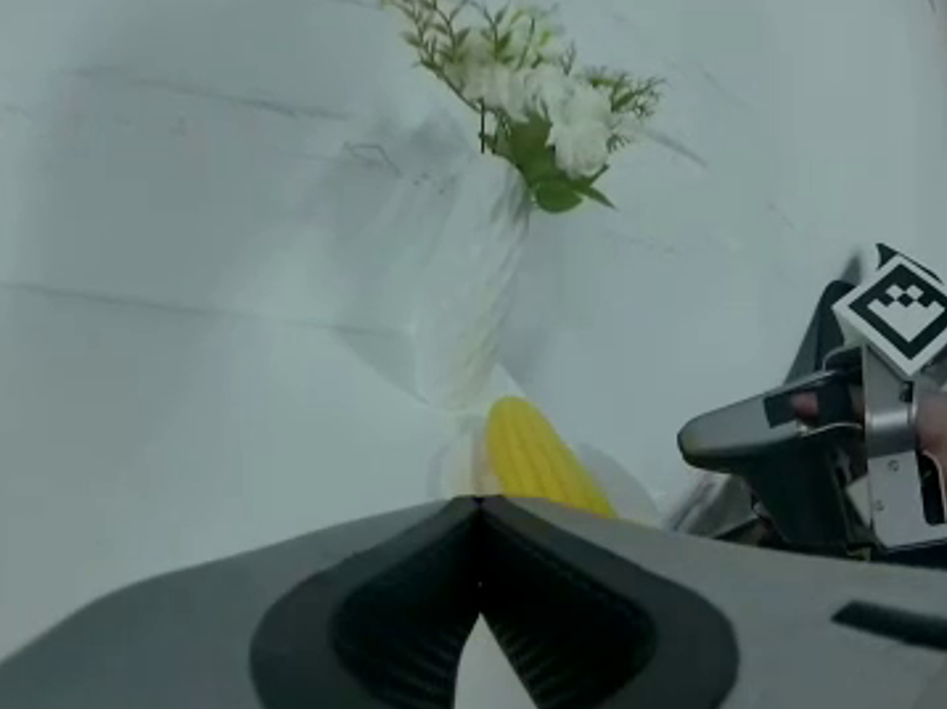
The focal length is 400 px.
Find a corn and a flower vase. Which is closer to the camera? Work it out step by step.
Corn: pixel (533, 458), depth ≈ 23.2 cm
Flower vase: pixel (469, 287), depth ≈ 30.9 cm
Depths: 23.2 < 30.9
Closer: corn
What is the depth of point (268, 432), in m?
0.25
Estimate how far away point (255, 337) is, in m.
0.35
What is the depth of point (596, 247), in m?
0.53
